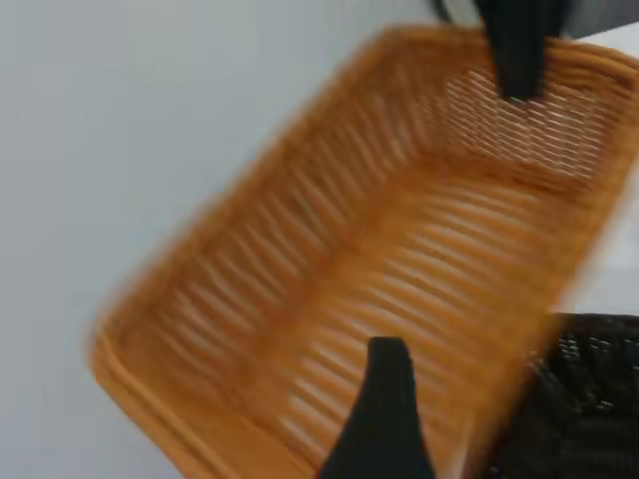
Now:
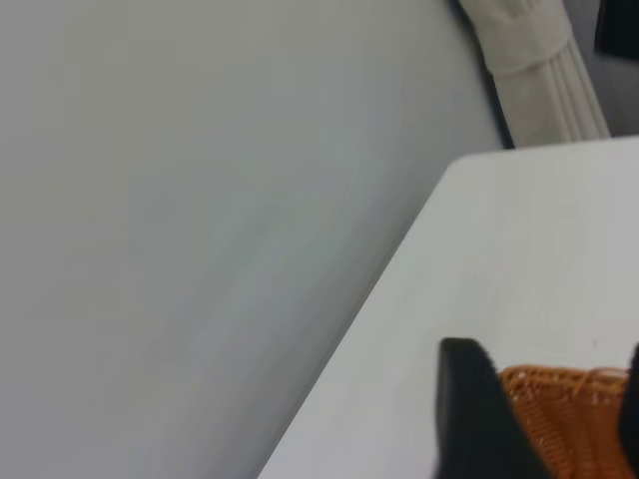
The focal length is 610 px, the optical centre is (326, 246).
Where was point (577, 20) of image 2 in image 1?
out of view
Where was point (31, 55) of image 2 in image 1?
out of view
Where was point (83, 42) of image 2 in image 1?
out of view
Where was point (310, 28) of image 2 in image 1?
out of view
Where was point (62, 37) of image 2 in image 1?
out of view
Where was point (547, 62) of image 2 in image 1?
out of view
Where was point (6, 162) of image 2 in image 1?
out of view
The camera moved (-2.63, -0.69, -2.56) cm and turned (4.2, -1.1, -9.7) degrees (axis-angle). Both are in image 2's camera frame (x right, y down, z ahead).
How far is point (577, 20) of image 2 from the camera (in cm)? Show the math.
Match in image 1: out of view, so can't triangulate
Depth by eye ≈ 138.3 cm
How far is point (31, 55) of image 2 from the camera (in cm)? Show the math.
Match in image 1: out of view, so can't triangulate
Depth by eye ≈ 53.6 cm
